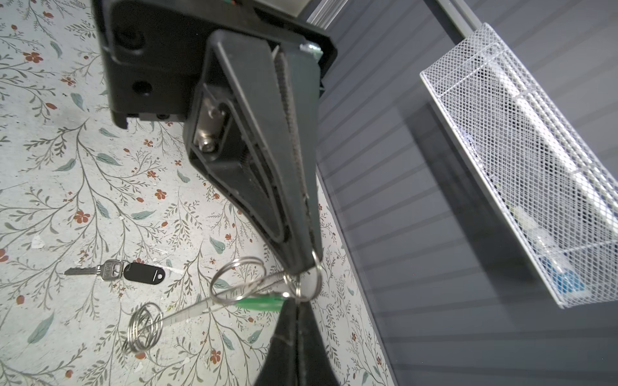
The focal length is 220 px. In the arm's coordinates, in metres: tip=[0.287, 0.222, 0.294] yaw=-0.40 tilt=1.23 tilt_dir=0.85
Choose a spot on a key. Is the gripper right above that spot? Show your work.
Key: at (115, 270)
Going straight down, the gripper lands at: (143, 344)
Error right in the picture ≈ -0.058 m
Error up in the picture ≈ 0.073 m
Picture right, in the arm's axes = (cos(yaw), sin(yaw)) = (cos(-0.40), sin(-0.40)) = (0.921, -0.389)
Picture up, in the arm's axes = (-sin(yaw), cos(yaw)) = (0.389, 0.921)
Move = error right × picture right + error up × picture up = -0.058 × (0.921, -0.389) + 0.073 × (0.389, 0.921) = (-0.025, 0.090) m
Goal = tip + move = (0.287, 0.222) + (-0.025, 0.090) = (0.262, 0.312) m
Length of the move = √((-0.025)² + 0.090²) = 0.093 m
Lined up (within 0.02 m)? 0.093 ≥ 0.02, so no
